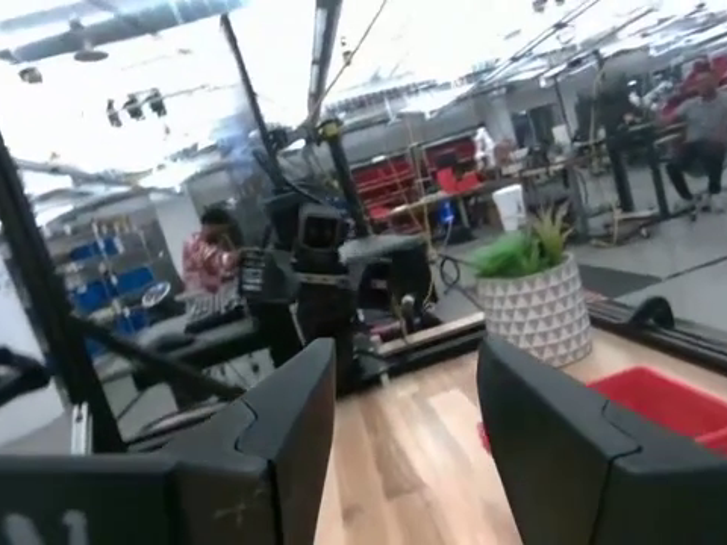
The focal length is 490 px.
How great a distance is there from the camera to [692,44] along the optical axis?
13.389 feet

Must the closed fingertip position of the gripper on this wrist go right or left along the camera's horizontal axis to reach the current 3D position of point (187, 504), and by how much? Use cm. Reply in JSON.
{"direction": "left", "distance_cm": 2.5}

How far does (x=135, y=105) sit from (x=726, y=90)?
4891mm

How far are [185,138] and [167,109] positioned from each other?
25.9 centimetres

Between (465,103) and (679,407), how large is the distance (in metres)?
4.271

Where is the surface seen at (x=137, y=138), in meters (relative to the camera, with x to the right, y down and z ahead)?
(-1.814, -1.073, 3.855)

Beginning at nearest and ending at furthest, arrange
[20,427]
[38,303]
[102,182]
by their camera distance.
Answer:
[38,303]
[20,427]
[102,182]

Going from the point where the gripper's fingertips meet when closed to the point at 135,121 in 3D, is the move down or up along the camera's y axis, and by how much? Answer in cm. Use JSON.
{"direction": "up", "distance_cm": 121.9}

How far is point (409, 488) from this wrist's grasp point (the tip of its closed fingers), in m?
0.417

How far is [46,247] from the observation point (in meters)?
0.677

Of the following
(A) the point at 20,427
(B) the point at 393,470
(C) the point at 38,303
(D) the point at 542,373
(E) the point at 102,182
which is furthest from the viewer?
(E) the point at 102,182

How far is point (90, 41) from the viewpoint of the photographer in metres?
3.573

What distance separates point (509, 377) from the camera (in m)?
0.092

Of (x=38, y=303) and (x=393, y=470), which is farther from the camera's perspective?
(x=38, y=303)

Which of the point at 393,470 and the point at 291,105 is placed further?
the point at 291,105

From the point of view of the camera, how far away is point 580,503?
0.228ft

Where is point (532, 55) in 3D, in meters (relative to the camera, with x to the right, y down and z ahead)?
(1.464, -1.886, 4.215)

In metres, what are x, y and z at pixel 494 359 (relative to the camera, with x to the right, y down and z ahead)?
(0.027, 0.018, 0.102)

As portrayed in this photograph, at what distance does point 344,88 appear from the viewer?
4226 mm

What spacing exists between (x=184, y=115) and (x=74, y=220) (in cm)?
121.5

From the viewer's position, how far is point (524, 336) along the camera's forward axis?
0.627 meters

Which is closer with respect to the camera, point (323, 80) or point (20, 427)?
point (20, 427)

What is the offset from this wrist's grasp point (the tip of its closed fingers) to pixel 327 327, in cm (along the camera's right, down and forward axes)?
(-6.2, 6.3, 60.9)

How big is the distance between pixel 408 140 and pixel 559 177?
139.7cm

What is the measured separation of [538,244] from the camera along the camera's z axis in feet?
2.089

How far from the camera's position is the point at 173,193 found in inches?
157.15

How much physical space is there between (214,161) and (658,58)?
3839mm
